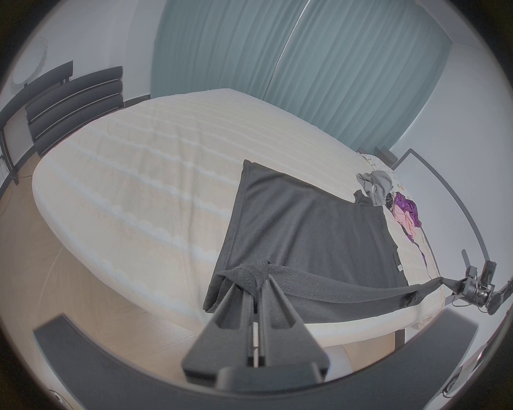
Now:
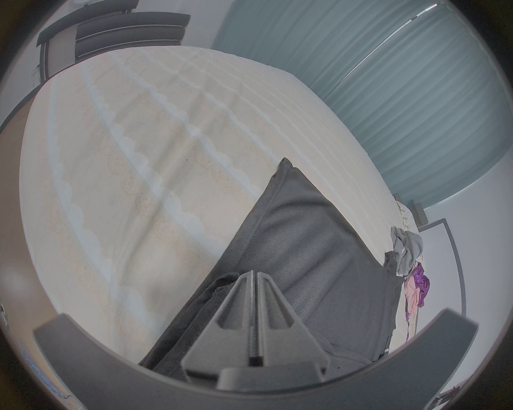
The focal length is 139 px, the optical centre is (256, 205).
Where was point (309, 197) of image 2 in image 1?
[268, 174]
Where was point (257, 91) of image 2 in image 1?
[210, 121]
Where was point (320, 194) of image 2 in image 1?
[275, 171]
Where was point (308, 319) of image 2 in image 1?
[295, 237]
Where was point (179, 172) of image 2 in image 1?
[193, 186]
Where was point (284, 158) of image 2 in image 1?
[244, 160]
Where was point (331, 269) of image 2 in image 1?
[298, 208]
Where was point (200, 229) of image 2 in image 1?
[216, 207]
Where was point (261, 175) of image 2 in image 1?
[235, 174]
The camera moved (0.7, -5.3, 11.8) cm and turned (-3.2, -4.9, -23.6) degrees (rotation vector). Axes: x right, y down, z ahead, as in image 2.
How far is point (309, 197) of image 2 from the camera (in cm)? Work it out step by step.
In image 1: (268, 174)
Lens distortion: small
Without the rotation = (268, 174) rotated by (3.2, 4.9, 23.6) degrees = (293, 176)
Disparity in y = 176 - 197 = -21 px
Pixels from centre = 176 - 205 = -29 px
Depth = (focal length * move down - pixels from centre * move ahead) / disparity = (139 * (-5.3) - (-29) * 11.8) / (-21) = (-736.7 - (-342.2)) / (-21) = -394.5 / (-21) = 18.8 cm
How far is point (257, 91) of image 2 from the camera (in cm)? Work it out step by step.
In image 1: (210, 121)
Lens distortion: too large to triangulate
Depth ~ 28.8 cm
